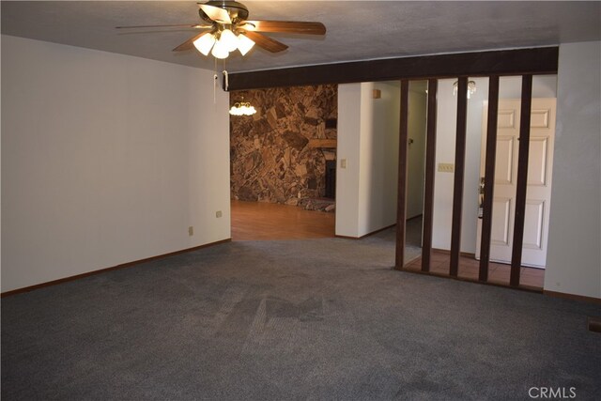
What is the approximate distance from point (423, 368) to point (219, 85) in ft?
14.9

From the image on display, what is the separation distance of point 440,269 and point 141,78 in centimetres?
386

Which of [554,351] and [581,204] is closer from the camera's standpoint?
[554,351]

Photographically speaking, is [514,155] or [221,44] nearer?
[221,44]

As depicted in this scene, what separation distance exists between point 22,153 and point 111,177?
0.94 metres

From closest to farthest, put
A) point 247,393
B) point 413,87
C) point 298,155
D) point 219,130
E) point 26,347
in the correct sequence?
1. point 247,393
2. point 26,347
3. point 219,130
4. point 413,87
5. point 298,155

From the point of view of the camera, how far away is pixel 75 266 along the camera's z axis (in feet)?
15.7

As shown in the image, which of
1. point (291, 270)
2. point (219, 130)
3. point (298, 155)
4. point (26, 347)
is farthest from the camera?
point (298, 155)

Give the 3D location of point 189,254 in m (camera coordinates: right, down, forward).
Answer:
(-1.35, 0.66, 5.88)

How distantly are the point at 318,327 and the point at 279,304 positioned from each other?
576mm

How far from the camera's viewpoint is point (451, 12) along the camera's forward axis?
331cm

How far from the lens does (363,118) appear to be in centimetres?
675

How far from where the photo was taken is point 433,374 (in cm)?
296

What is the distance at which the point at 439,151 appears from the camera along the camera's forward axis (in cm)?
612

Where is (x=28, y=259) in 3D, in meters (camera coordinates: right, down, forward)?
(-2.46, 0.53, 4.39)

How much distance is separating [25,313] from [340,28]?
3361 millimetres

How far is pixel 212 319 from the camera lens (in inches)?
150

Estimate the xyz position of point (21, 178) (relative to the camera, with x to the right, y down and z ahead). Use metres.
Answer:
(-2.47, -0.19, 4.29)

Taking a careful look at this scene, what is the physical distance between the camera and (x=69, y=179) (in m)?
4.68

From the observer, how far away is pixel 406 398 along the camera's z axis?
8.82ft

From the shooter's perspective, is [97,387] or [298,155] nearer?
[97,387]

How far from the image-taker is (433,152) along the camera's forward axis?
198 inches

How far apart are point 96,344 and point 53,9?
2.33 metres
